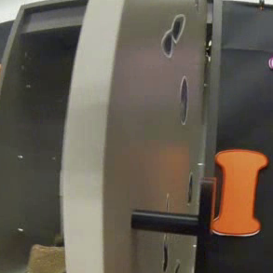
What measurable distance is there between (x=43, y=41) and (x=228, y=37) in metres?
0.602

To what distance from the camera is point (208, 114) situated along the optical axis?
16.43 inches

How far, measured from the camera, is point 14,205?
54.7cm

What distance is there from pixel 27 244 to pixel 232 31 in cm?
92.9

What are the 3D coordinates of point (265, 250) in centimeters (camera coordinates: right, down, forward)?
(38.4, 38.1, 78.6)

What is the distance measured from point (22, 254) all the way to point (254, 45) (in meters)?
0.935

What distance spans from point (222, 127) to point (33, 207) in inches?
23.28

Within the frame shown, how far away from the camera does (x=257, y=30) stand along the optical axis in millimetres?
916

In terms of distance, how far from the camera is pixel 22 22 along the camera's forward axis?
53.4 cm

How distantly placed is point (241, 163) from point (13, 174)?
623 millimetres

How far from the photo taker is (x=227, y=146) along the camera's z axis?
0.879 meters

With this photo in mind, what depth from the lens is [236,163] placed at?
86.0cm

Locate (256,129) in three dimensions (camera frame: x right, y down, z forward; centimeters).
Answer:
(35.2, -3.6, 86.3)

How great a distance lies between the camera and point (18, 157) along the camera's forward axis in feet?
1.876

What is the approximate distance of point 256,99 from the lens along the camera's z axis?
0.877 meters

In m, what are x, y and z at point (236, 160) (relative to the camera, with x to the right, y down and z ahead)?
(0.291, 0.075, 0.861)

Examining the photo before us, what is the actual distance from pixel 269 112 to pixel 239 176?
0.245 m

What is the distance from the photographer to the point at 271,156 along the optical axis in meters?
0.836
